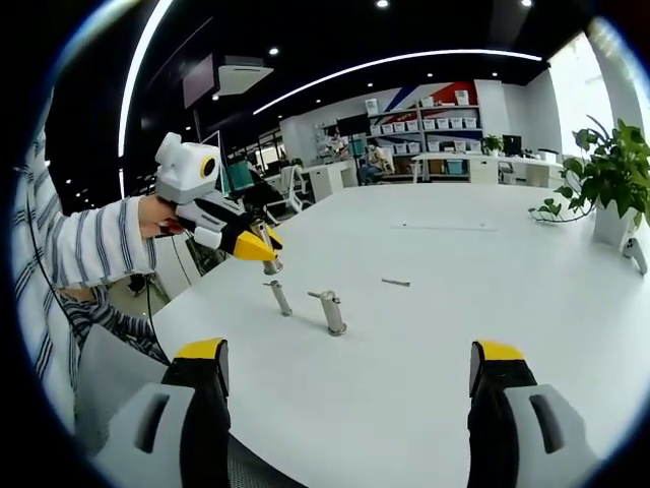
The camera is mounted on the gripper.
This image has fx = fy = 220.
Q: What's the camera-distance offset of the spot at pixel (470, 141) beyond the spot at pixel (509, 164)?
A: Something like 2 ft.
